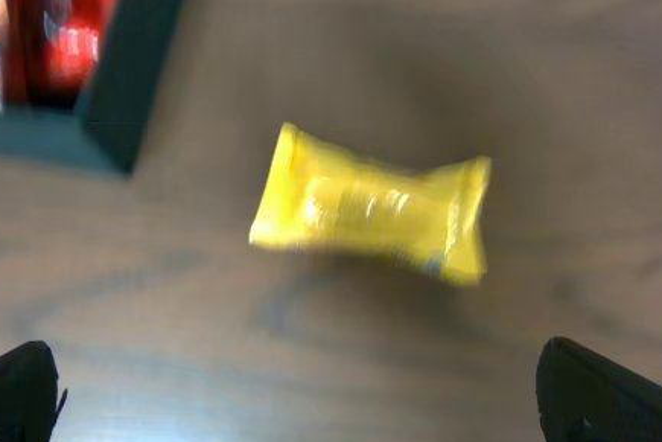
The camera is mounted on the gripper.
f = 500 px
<question>Left or right in the image: which way should the box @ <89, 137> be moved to line up with the gripper?</question>
<answer>Right</answer>
<question>quick one: does the box @ <89, 137> move right or left to get to the yellow packet?</question>
<answer>Right</answer>
<question>To head to the box @ <89, 137>, should the yellow packet move down or up in the image?</question>
<answer>Up</answer>
<question>Moving 0.23 metres along the pointing direction, do the gripper's fingertips overshoot the box @ <89, 137>? Yes or no?</question>
<answer>Yes</answer>
